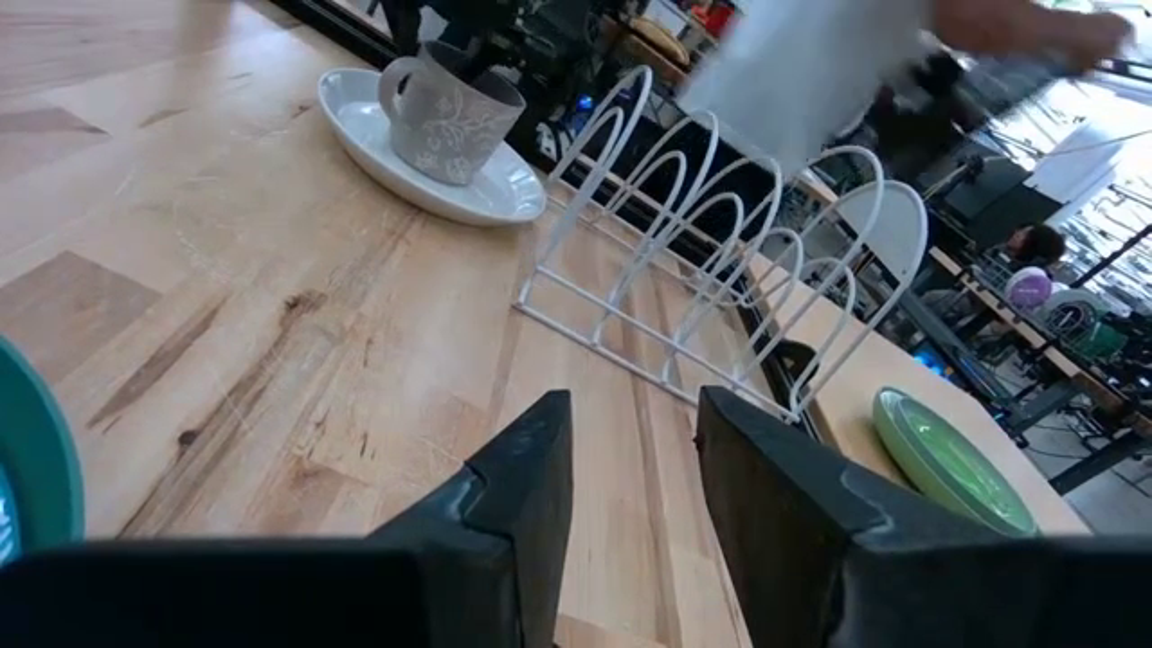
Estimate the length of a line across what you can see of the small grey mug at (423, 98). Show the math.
Real size ~ 11.3 cm
Edges: (383, 72), (495, 146)
Size in pixels = sqrt((495 - 383)**2 + (146 - 72)**2) = 134 px
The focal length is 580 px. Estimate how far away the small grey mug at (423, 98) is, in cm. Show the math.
Distance = focal length * real size / size in pixels = 580 * 11.3 / 134 = 48.9 cm
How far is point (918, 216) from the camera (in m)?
0.541
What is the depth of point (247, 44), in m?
0.539
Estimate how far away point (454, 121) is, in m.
0.488
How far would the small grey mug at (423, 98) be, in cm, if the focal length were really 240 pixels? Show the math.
Distance = focal length * real size / size in pixels = 240 * 11.3 / 134 = 20.2 cm
